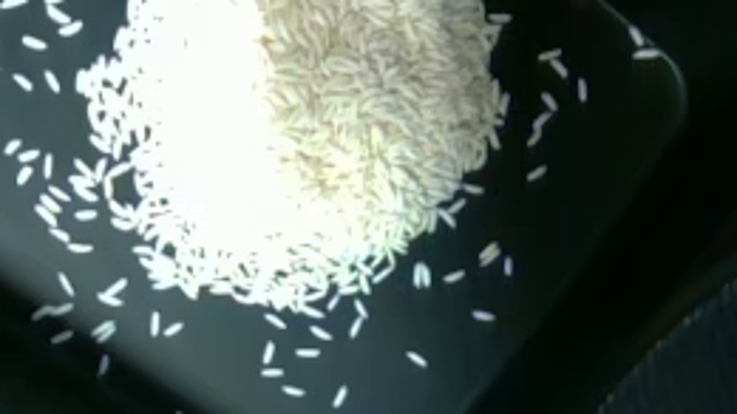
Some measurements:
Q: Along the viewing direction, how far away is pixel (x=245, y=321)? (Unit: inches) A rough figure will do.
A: 10 inches
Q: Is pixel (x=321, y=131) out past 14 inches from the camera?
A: No
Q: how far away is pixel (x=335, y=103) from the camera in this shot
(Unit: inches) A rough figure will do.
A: 10 inches
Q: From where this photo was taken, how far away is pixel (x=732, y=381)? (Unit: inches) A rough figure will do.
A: 11 inches
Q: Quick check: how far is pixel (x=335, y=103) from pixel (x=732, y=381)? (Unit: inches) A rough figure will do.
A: 6 inches
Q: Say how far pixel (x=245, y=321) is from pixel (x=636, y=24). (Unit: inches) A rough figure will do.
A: 5 inches
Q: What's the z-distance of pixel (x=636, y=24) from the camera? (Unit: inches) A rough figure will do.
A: 10 inches
